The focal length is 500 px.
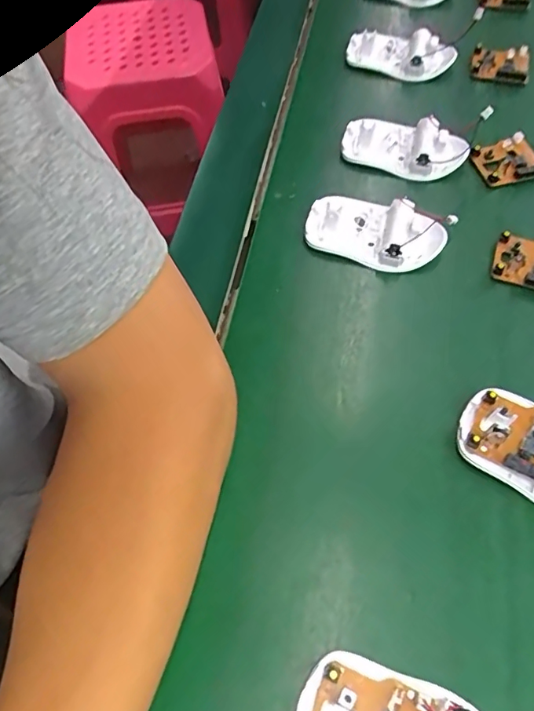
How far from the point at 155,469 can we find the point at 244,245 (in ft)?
0.671

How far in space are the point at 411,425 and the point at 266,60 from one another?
34.9 cm

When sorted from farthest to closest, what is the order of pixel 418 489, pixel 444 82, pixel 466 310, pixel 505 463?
pixel 444 82, pixel 466 310, pixel 418 489, pixel 505 463

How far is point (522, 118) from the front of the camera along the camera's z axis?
562mm

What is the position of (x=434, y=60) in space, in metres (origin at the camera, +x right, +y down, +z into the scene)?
(0.147, -0.259, 0.442)

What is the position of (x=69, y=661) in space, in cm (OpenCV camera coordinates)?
(-7.5, 11.6, 19.1)

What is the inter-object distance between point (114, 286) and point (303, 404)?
0.187 metres

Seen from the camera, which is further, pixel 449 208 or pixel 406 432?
pixel 449 208

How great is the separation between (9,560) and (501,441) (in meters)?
0.377

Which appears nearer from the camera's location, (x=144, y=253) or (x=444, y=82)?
(x=144, y=253)

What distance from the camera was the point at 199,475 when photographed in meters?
0.230

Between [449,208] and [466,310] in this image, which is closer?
[466,310]

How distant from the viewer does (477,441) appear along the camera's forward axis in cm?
28.0

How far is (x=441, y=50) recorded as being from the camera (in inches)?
17.27

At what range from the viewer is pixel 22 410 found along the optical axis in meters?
0.313

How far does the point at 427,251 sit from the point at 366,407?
119mm

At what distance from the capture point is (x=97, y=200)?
0.709 feet

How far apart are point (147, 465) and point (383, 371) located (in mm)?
181

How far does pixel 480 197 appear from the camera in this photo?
386mm

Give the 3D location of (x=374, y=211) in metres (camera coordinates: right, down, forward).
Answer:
(0.080, -0.107, 0.374)

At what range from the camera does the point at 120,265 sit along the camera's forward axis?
0.219 m

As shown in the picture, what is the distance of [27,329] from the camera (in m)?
0.215

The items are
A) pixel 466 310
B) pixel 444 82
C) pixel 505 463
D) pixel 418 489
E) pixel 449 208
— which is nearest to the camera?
pixel 505 463
